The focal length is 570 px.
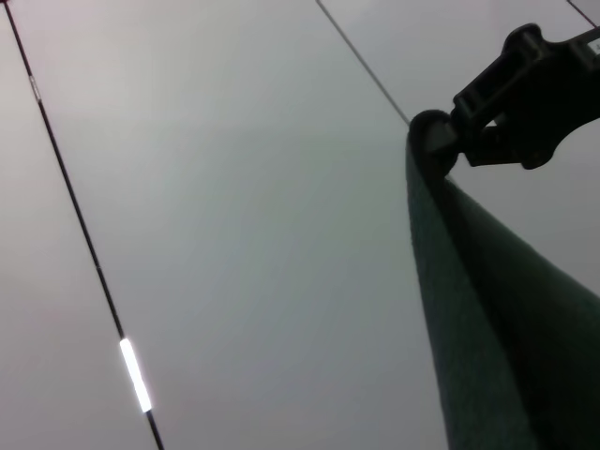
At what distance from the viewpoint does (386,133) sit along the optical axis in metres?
0.653

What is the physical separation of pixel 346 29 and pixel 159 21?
23.8 cm

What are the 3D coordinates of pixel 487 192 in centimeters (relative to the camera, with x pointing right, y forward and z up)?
(21.0, 62.0, 3.8)

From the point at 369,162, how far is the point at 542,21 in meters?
0.385

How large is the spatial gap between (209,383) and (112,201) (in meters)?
0.213

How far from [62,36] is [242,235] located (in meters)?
0.354

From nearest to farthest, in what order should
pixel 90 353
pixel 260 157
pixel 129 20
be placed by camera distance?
pixel 90 353 → pixel 260 157 → pixel 129 20

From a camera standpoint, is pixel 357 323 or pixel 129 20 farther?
pixel 129 20

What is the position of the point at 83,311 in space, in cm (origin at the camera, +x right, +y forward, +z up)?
(-18.8, 51.6, -7.5)

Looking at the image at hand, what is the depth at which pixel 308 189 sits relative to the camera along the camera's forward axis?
0.600 m

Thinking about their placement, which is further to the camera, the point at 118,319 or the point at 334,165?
the point at 334,165

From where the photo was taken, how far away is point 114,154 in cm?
60.5

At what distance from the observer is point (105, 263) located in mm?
540

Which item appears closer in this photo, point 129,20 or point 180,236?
point 180,236

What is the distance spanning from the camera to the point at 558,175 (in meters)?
0.644

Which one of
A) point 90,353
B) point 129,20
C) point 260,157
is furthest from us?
point 129,20

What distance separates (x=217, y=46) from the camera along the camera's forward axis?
70.8 cm

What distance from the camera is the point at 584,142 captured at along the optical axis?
679 millimetres

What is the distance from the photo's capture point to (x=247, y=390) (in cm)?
48.6

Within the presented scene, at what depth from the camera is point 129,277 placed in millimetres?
533

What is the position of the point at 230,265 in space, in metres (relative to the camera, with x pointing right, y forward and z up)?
(-0.061, 0.546, -0.036)

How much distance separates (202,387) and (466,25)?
0.594 meters

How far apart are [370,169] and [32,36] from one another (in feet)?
1.426
